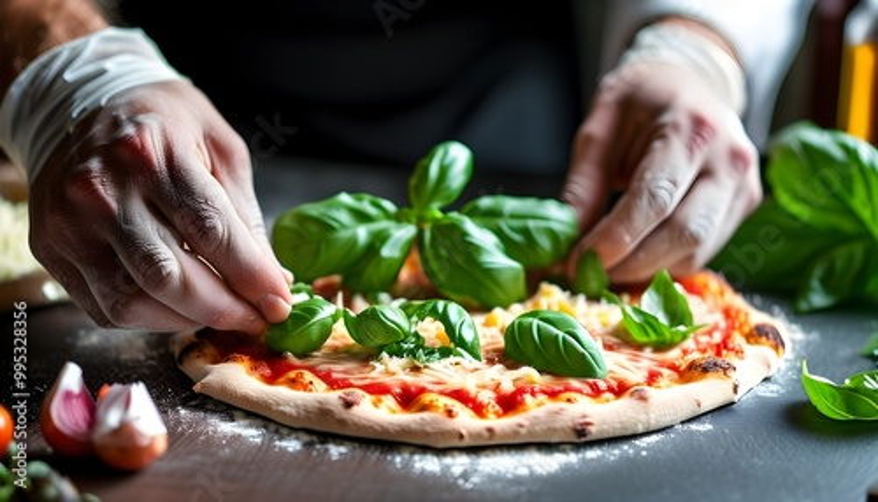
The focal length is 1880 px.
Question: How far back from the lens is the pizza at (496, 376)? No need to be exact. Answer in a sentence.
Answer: The pizza at (496, 376) lies at roughly 90 centimetres from the camera.

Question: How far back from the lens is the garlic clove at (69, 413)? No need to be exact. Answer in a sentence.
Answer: The garlic clove at (69, 413) lies at roughly 84 centimetres from the camera.

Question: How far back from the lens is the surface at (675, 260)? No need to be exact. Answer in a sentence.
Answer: The surface at (675, 260) lies at roughly 104 centimetres from the camera.

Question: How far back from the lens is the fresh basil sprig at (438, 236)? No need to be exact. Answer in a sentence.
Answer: The fresh basil sprig at (438, 236) lies at roughly 100 centimetres from the camera.

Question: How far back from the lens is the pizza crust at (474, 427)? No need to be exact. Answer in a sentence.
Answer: The pizza crust at (474, 427) lies at roughly 85 centimetres from the camera.

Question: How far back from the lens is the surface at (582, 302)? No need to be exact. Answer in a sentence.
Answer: The surface at (582, 302) lies at roughly 100 centimetres from the camera.

